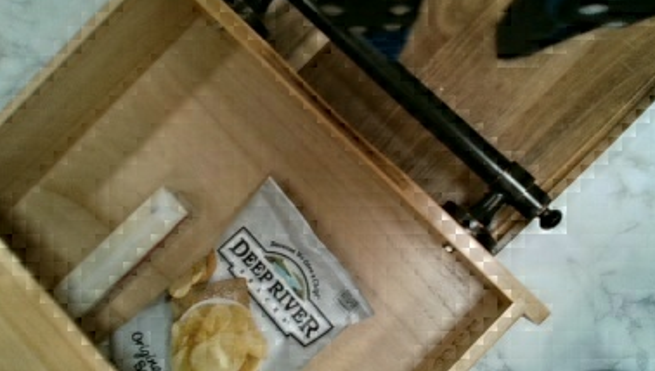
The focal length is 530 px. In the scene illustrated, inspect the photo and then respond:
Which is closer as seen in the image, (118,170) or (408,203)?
(408,203)

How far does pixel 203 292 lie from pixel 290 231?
0.255 ft

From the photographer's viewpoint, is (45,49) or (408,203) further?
(45,49)

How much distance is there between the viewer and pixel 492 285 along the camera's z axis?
1.108 ft

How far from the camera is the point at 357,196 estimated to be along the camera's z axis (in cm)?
42.8

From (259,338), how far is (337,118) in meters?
0.17

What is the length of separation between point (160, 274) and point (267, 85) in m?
0.18

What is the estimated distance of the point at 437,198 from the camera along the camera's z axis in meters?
0.43

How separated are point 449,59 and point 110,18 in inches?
10.30

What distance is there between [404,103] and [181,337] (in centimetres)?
23.6

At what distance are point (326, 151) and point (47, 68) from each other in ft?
0.69

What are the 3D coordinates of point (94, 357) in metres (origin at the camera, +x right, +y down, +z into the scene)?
(-0.145, 0.108, 0.340)

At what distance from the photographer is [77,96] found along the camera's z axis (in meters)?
0.42

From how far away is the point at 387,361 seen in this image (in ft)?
1.35

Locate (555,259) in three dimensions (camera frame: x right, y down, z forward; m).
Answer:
(0.183, 0.059, 0.423)

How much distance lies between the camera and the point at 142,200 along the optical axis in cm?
45.3

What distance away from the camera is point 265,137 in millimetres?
444

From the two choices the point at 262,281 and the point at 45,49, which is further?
the point at 45,49

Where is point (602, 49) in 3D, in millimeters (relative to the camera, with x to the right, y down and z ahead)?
(221, -110, 425)

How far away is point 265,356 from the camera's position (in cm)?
38.7

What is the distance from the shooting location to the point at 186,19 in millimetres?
450
